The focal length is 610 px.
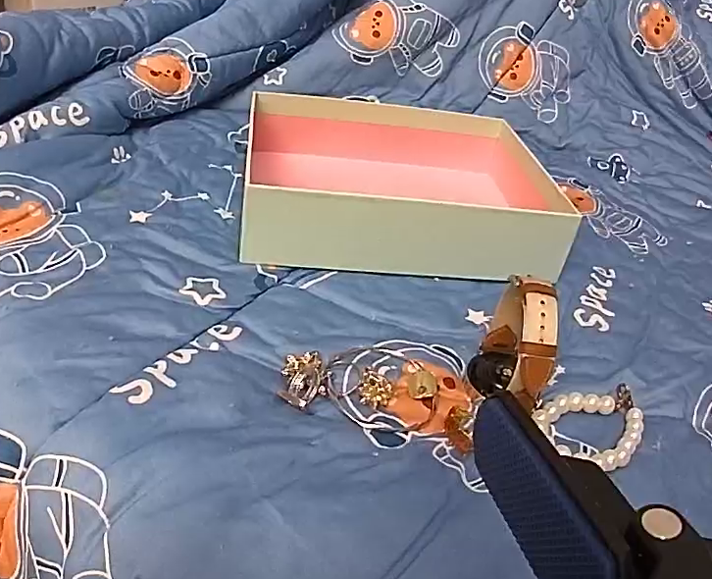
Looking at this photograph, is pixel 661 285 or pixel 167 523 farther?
pixel 661 285

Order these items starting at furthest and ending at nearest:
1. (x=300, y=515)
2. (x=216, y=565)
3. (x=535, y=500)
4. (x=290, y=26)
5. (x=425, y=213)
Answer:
(x=290, y=26), (x=425, y=213), (x=300, y=515), (x=216, y=565), (x=535, y=500)

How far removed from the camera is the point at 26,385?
22.3 centimetres

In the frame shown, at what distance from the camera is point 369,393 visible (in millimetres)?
268

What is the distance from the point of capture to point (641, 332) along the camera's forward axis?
34.2 cm

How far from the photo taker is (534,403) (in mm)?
271

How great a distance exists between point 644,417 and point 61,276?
12.16 inches

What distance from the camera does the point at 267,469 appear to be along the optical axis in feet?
0.722

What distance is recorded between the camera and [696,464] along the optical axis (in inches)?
10.33

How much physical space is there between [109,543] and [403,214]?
0.220m

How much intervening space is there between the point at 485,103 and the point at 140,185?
0.342 meters

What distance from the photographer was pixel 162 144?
16.41 inches

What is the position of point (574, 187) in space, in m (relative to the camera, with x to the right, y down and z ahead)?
(0.190, -0.082, 0.490)

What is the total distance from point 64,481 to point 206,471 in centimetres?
5.4

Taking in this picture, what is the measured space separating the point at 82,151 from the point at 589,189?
409mm

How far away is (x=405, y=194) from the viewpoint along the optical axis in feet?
1.411

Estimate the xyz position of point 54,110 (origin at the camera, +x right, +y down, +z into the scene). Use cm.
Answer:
(-20.4, -12.2, 36.1)

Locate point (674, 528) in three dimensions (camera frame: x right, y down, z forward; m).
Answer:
(0.047, 0.034, 0.072)

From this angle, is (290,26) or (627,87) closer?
(290,26)

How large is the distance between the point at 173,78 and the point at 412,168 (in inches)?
7.98

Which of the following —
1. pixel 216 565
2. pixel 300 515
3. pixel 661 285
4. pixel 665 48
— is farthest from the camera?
pixel 665 48

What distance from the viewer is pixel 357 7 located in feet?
1.890

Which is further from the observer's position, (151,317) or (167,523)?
(151,317)
